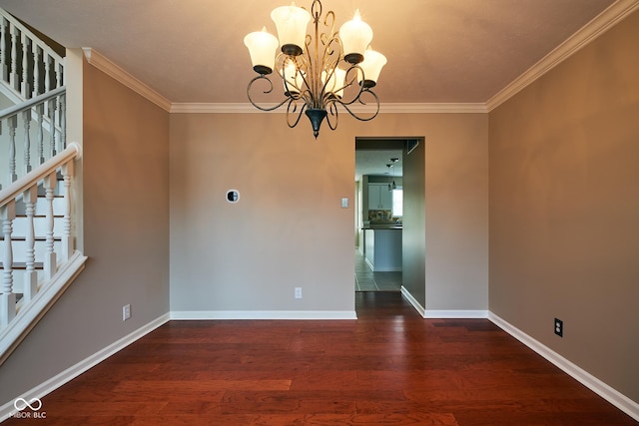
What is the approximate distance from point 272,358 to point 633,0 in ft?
10.7

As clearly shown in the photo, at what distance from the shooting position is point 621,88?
161 cm

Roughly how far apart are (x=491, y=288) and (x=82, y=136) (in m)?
4.02

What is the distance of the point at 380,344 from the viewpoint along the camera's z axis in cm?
241

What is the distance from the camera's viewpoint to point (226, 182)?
2.99 m

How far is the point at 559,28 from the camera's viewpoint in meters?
1.78

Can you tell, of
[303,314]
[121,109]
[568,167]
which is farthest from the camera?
[303,314]

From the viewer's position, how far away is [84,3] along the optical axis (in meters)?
1.60

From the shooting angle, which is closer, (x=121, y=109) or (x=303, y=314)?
(x=121, y=109)

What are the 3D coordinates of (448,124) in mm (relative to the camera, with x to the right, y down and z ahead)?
(1435, -986, 3000)

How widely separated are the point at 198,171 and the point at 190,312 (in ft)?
5.18

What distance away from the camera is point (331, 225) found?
3.01 m

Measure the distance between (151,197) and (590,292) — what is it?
145 inches

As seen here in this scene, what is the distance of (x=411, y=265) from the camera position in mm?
3549

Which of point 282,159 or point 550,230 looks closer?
point 550,230

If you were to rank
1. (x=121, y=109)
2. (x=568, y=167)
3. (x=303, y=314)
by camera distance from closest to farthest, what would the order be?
(x=568, y=167) → (x=121, y=109) → (x=303, y=314)

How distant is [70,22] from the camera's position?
69.1 inches

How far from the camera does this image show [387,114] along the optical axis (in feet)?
9.88

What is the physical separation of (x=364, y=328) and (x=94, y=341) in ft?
7.57

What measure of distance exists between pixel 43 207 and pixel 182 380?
196cm

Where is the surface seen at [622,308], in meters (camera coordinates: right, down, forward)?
(1.81, 0.57, 1.61)

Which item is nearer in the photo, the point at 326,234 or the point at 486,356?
the point at 486,356

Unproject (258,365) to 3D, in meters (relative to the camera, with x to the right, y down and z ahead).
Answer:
(-0.47, 1.18, 2.09)
